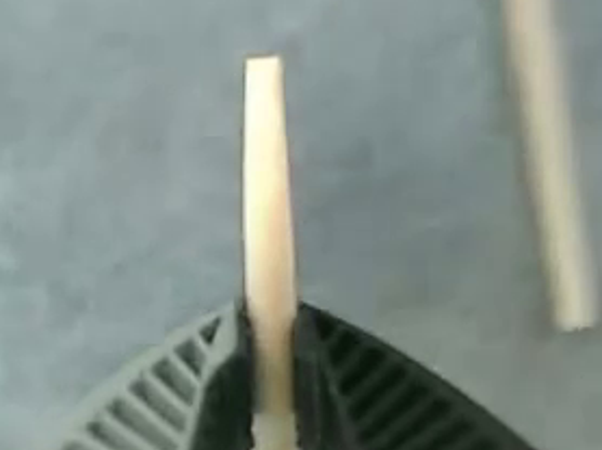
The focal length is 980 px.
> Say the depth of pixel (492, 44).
6.7 inches
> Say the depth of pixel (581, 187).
7.1 inches
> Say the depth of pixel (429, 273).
7.2 inches
